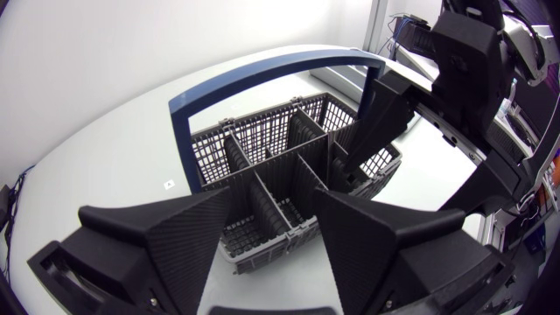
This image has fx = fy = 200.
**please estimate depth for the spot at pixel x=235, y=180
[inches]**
Somewhere near 8 inches.

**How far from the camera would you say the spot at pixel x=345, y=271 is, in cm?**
I'd say 6 centimeters.

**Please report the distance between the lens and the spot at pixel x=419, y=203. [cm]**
I'd estimate 27 centimeters.

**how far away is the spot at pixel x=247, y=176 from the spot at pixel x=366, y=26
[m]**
About 1.39 meters.

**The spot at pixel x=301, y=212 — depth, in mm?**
Roughly 256 millimeters.

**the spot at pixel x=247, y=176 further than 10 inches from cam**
No

